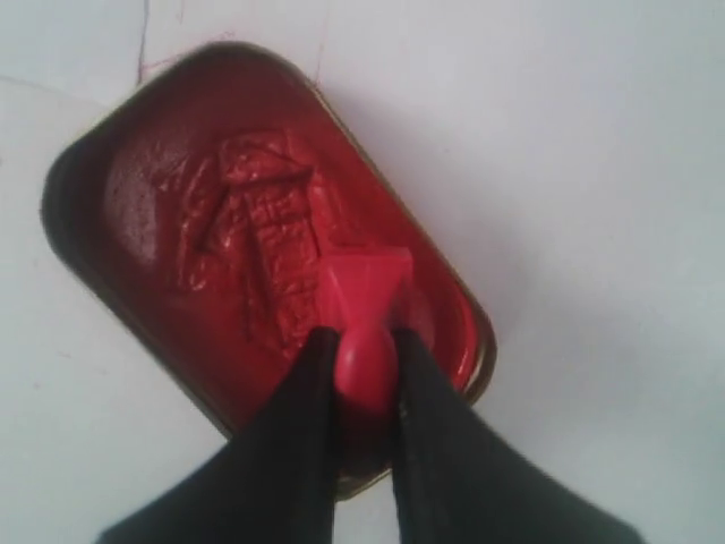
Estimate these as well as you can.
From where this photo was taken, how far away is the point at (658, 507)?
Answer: ~8.3 in
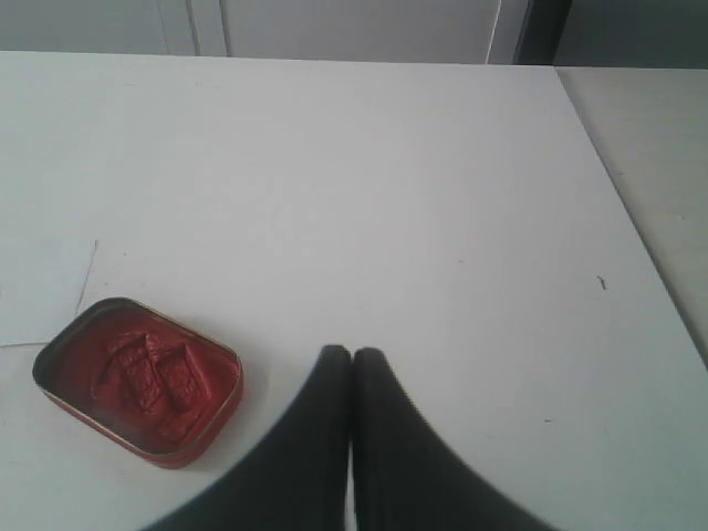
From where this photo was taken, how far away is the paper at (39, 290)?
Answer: ~17.3 in
